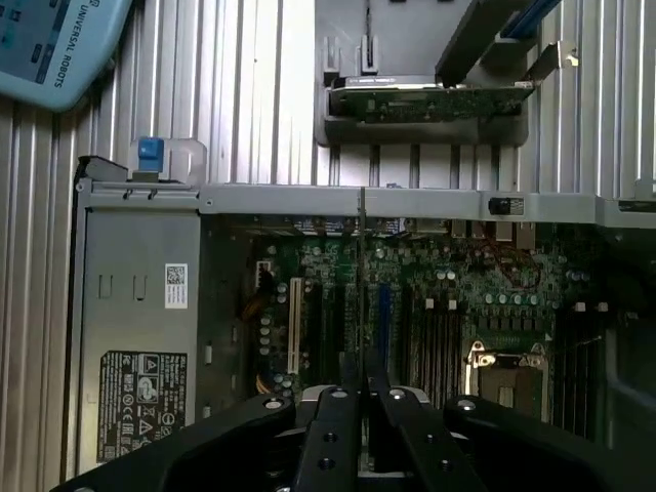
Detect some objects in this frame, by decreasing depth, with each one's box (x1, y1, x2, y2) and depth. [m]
1. green computer motherboard: [249, 223, 605, 420]; 0.372 m
2. open metal computer case: [66, 0, 656, 477]; 0.230 m

